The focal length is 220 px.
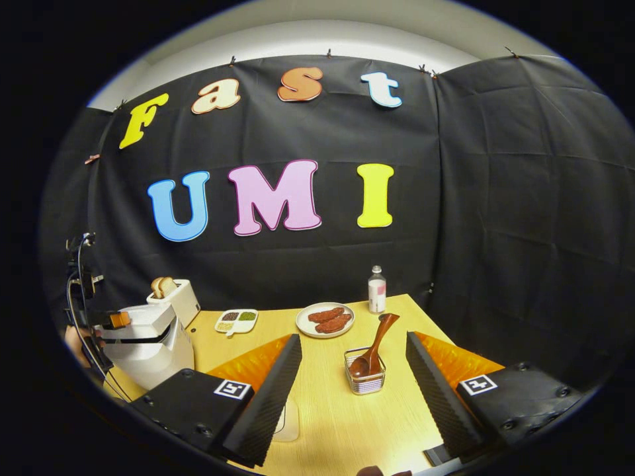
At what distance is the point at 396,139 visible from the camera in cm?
83.2

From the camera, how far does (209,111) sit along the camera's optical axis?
70.8 cm

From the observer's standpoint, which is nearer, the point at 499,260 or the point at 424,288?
the point at 499,260

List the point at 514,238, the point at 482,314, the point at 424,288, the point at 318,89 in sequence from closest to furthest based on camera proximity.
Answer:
the point at 514,238 → the point at 482,314 → the point at 318,89 → the point at 424,288

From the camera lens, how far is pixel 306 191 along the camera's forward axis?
0.819 meters

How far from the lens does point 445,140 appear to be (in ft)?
2.710

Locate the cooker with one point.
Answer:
(147,344)

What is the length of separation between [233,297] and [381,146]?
1021mm

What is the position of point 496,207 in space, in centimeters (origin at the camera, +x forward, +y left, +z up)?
(62.0, -71.2, 15.0)

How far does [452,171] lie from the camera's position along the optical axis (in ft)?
2.679

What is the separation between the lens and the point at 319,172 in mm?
816

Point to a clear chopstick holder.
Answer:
(365,380)

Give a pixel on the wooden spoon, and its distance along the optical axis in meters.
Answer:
(377, 340), 0.382 meters

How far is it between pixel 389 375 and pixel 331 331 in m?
0.251

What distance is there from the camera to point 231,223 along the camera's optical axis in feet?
2.705

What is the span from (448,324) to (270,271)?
2.984 feet

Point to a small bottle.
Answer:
(377, 289)

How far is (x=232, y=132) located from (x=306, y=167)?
392 millimetres

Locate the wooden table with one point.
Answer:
[350, 424]

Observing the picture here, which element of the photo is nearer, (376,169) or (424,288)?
(376,169)

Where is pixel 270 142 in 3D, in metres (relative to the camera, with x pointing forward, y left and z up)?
(0.770, 0.207, 0.438)

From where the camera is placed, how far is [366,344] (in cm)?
51.4
